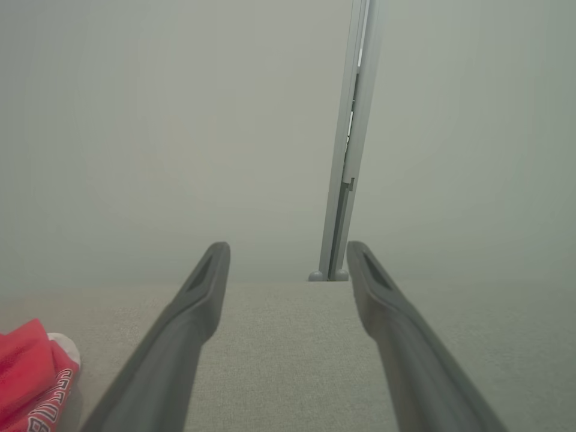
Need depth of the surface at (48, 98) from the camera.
58.7 centimeters

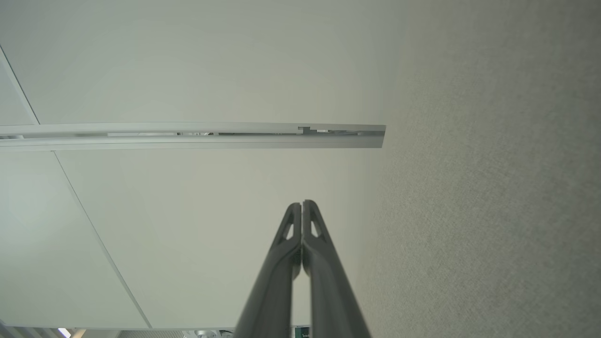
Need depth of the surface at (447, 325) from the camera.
19.6 centimeters

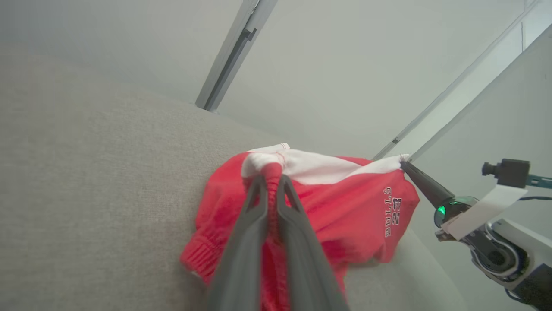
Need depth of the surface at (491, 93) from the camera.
92.1 centimeters

